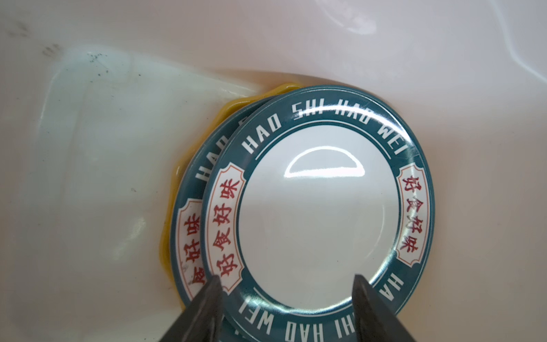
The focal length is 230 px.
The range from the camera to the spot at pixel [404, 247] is 18.4 centimeters.
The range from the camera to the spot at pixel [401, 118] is 17.1 centimeters.
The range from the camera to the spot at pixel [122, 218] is 16.9 centimeters.
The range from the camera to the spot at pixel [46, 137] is 15.2 centimeters.
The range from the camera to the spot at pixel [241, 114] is 15.1 centimeters.
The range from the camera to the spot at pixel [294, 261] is 18.3 centimeters.
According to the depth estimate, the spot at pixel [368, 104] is 15.7 centimeters from the camera.
